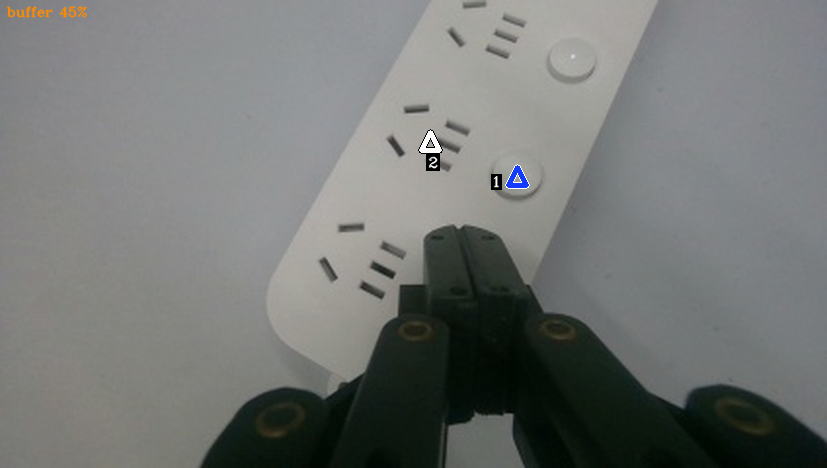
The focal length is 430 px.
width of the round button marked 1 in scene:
1.4 cm
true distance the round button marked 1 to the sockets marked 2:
2.8 cm
